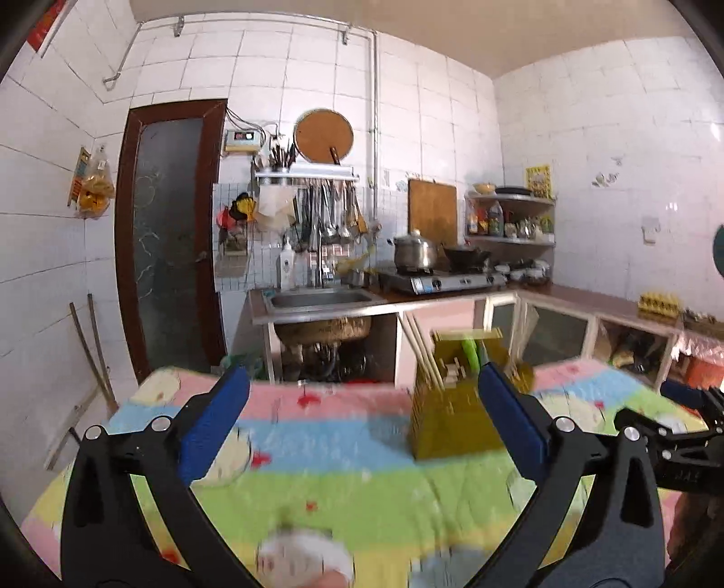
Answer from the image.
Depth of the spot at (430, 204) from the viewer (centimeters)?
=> 186.3 cm
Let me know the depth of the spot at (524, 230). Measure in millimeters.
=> 1793 mm
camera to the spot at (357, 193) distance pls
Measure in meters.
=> 1.648 m
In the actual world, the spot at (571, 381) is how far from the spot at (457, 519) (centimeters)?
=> 41.8 cm
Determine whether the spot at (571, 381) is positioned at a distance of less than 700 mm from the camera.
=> yes
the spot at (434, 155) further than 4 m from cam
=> no
